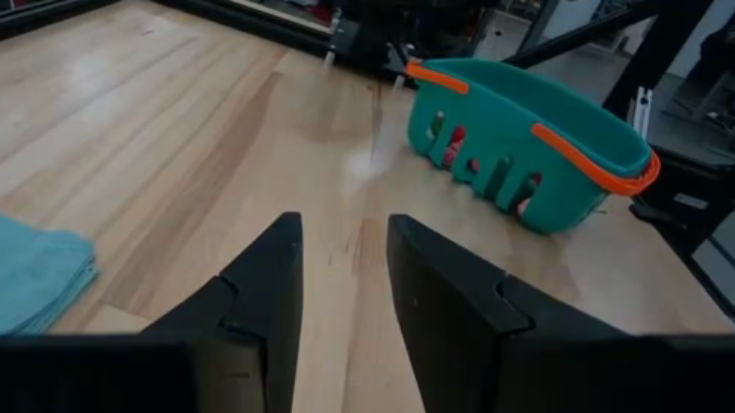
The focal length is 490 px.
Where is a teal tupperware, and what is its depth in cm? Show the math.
Location: (502, 152)
Edge pixels: (406, 69), (609, 195)
Size in the image = √((609 - 406)² + (195 - 69)²) = 239 px
Actual size ≈ 21.4 cm
Depth = focal length · actual size / size in the image = 490 · 21.4 / 239 = 43.9 cm
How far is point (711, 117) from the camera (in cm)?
438.1
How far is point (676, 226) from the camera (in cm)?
72.7
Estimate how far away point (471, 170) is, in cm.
49.1
